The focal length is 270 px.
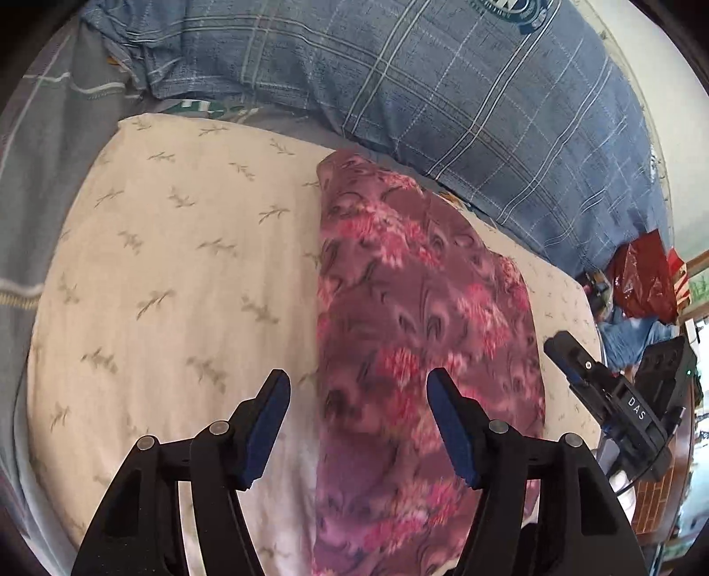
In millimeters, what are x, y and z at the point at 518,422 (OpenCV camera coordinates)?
(111, 84, 148)

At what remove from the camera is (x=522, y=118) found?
0.26 meters

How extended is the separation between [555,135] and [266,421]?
1.574ft

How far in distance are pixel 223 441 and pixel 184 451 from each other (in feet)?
0.05

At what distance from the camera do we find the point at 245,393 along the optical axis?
0.495ft

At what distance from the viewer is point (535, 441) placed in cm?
6.3

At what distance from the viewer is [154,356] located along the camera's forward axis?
13.1cm

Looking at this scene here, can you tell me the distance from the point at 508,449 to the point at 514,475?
10mm

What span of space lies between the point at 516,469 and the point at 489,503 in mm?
13

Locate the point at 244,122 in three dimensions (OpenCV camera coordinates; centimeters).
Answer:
(-12.3, -19.6, 23.9)

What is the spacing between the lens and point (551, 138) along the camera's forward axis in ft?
0.92

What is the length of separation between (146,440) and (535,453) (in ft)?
0.39

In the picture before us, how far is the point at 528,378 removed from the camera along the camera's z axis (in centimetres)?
17.4

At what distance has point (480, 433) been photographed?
6.9cm

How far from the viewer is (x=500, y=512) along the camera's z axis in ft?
0.13

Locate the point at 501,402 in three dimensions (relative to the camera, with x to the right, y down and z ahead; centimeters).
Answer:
(9.5, 6.7, 15.0)

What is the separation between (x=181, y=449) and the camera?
61 mm
